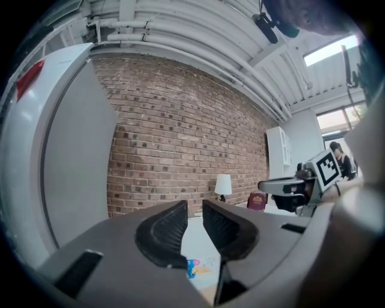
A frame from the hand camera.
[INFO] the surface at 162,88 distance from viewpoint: 0.78 m
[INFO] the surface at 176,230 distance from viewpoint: 0.08 m
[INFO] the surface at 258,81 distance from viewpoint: 1.05 m
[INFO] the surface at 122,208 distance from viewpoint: 0.54 m
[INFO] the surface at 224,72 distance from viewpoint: 0.97 m
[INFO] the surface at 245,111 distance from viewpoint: 1.29 m
